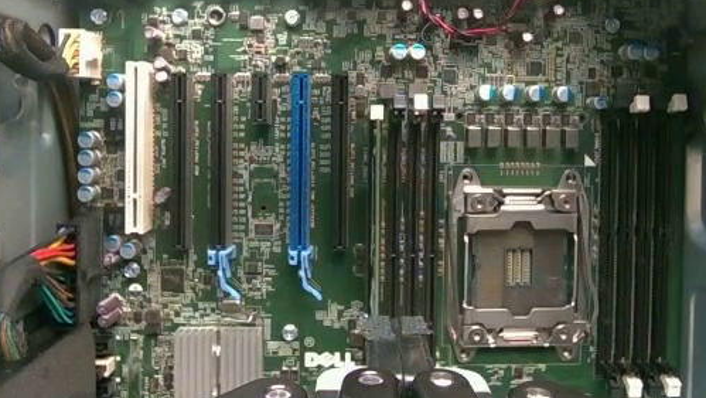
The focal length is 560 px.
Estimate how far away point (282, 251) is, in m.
0.29
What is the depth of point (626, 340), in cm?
29.5
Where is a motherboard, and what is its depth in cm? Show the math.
Pixel: (313, 169)
Opposite edges: (87, 205), (674, 190)
Apparent size = √((674 − 87)² + (205 − 190)²) = 587 px
Real size ≈ 31.0 cm
Depth = focal length × real size ÷ apparent size = 560 × 31.0 ÷ 587 = 29.6 cm
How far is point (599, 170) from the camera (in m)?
0.30
